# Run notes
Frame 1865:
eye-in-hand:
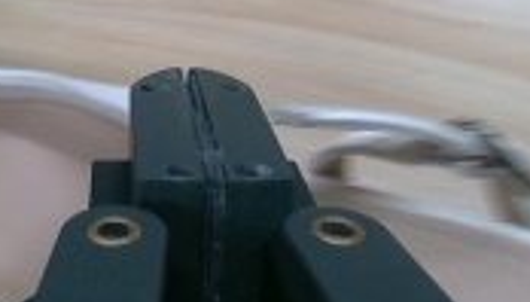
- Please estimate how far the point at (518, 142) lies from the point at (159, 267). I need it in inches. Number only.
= 5.7
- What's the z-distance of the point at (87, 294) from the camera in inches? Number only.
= 2.4
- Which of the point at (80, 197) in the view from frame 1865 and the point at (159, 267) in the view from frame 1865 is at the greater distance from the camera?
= point at (80, 197) in the view from frame 1865
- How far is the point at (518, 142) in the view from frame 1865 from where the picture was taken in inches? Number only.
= 7.4
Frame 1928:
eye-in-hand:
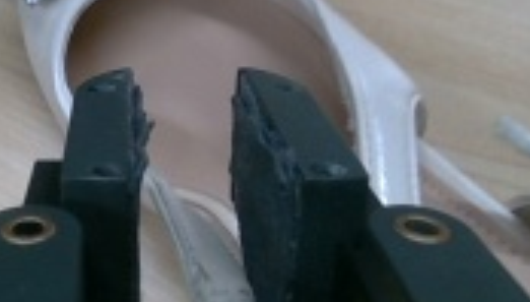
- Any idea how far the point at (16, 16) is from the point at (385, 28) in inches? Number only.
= 4.9
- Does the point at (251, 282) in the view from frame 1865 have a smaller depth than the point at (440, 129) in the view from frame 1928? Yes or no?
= Yes
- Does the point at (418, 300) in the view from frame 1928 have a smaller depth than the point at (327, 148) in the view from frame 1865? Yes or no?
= Yes
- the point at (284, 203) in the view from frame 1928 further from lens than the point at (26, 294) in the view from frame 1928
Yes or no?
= Yes
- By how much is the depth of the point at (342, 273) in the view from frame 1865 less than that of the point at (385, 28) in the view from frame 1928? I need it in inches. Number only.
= 5.5
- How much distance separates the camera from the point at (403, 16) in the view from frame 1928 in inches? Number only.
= 8.3
